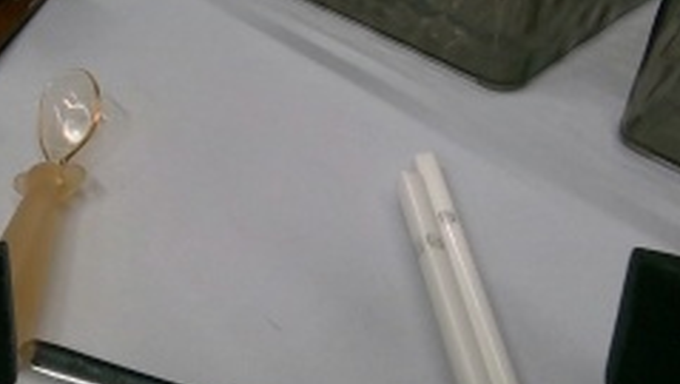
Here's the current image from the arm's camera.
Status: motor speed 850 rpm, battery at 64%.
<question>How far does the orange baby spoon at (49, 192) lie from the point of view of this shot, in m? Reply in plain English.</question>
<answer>It's about 0.202 m away.</answer>
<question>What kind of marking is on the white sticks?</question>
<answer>A small greyish mark on each</answer>
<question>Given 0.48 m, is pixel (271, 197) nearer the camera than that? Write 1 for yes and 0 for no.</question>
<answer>1</answer>
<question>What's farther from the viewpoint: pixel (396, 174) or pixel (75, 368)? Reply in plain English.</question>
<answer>Pixel (396, 174) is deeper.</answer>
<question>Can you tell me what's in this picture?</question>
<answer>A pair of white chopsticks and a small spoon with a clear bowl and a tan handle lie on a pale surface, with dark grey-green objects along the top and right and dark gripper parts at the edges.</answer>
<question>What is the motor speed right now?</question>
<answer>The motor speed is 850 rpm.</answer>
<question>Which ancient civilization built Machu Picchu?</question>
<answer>Machu Picchu was built by the Inca.</answer>
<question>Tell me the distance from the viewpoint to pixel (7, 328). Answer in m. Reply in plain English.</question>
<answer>I'd say 0.082 m.</answer>
